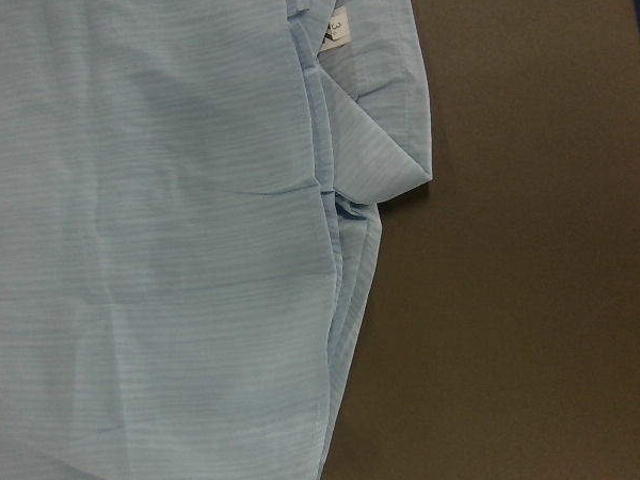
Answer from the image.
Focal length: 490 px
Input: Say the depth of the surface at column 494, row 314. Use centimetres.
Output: 28.8 centimetres
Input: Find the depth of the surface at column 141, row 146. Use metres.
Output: 0.337 metres
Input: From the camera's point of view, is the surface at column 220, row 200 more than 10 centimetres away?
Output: yep
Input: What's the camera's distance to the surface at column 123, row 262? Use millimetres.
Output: 335 millimetres
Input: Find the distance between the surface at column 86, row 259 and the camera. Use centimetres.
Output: 33.9 centimetres
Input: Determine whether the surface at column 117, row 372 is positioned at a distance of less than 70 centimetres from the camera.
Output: yep
